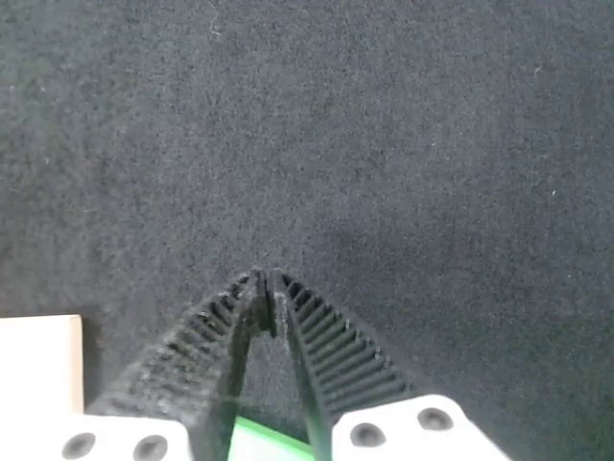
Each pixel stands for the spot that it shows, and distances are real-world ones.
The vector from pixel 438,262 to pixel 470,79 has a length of seven centimetres.
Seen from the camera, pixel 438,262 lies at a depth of sixteen centimetres.
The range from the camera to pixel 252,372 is sixteen centimetres.
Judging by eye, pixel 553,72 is sixteen centimetres from the camera.
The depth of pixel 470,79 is sixteen centimetres.
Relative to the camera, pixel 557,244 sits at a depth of sixteen centimetres.
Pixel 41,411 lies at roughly fifteen centimetres from the camera.
